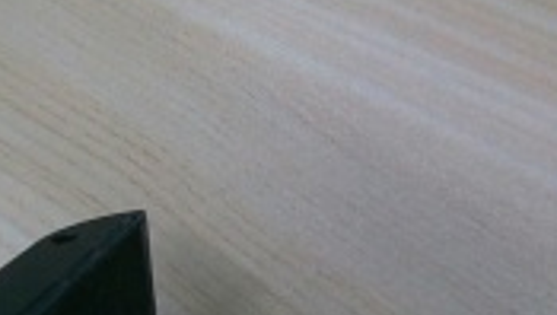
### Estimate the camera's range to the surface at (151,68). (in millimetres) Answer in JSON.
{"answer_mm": 129}

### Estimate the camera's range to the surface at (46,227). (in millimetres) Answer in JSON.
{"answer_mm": 116}

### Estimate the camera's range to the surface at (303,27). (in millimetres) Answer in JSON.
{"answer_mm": 129}

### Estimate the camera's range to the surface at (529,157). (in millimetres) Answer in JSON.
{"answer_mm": 109}

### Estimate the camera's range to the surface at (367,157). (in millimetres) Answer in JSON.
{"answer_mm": 113}

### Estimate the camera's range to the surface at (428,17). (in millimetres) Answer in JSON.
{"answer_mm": 126}

